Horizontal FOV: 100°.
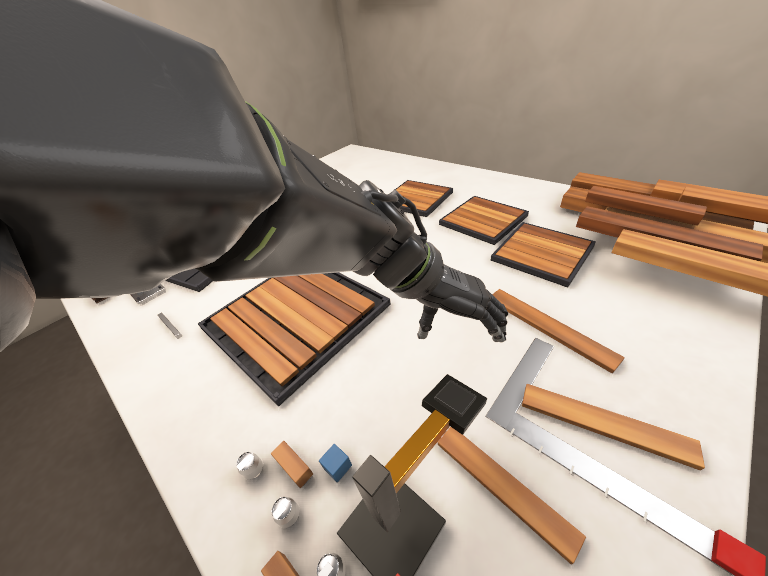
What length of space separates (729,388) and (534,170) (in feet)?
7.794

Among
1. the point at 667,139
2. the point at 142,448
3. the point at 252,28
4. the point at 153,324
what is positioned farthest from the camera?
the point at 252,28

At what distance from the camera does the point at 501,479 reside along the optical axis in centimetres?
61.6

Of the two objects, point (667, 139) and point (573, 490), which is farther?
point (667, 139)

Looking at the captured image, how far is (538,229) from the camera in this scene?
1.197m

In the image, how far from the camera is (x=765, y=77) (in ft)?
5.468

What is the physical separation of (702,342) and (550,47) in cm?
226.1

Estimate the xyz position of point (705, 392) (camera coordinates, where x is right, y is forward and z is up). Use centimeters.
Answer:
(71.5, 71.1, -23.2)

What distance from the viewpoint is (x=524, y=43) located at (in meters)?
2.252

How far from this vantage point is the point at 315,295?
104.6 centimetres

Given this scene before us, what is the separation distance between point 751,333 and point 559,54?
218.2 cm

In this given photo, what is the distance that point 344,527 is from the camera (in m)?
0.575

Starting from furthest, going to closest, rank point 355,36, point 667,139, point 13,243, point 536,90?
point 355,36 → point 536,90 → point 667,139 → point 13,243

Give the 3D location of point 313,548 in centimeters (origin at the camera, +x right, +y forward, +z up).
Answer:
(-12.8, 58.1, -47.3)

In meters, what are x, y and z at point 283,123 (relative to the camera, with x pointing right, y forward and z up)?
(-0.967, 3.076, 1.582)

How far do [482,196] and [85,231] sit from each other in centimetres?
156.9

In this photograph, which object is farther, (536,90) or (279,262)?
(536,90)

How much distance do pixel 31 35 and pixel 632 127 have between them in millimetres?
2871

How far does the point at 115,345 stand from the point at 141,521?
837 millimetres

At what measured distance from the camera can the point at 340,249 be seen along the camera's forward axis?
0.198 metres

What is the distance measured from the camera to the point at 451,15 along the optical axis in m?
2.452

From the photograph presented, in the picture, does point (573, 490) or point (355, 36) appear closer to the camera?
point (573, 490)

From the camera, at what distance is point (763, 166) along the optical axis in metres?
1.843
